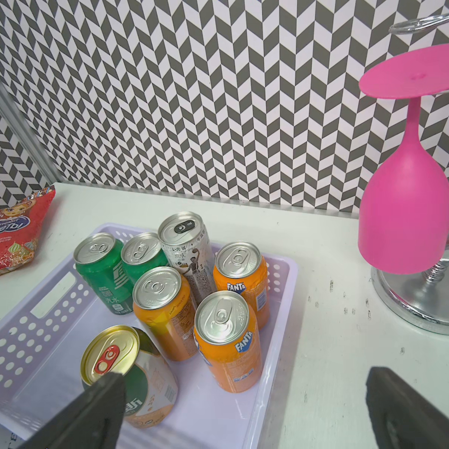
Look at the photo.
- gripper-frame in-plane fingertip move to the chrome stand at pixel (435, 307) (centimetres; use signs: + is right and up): (26, -13)
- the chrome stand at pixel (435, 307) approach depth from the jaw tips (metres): 0.19
